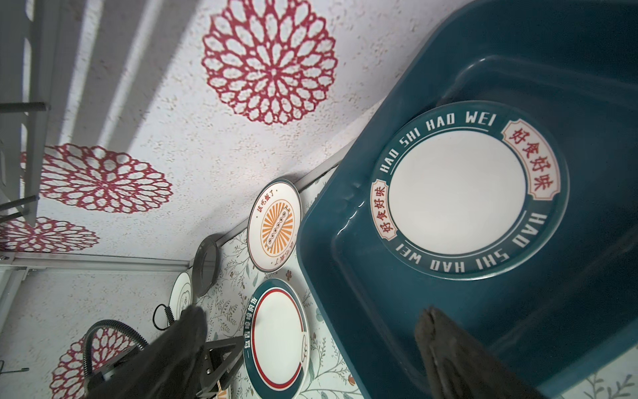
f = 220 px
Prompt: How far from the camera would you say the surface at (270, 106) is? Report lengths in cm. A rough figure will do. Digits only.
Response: 34

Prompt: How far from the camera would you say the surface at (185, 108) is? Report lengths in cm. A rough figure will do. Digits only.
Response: 32

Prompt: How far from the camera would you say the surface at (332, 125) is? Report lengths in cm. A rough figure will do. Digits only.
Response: 39

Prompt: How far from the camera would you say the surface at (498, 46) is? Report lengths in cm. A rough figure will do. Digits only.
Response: 24

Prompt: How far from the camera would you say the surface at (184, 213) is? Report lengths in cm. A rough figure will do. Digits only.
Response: 54

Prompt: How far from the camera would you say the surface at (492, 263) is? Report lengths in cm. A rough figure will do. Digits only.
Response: 20

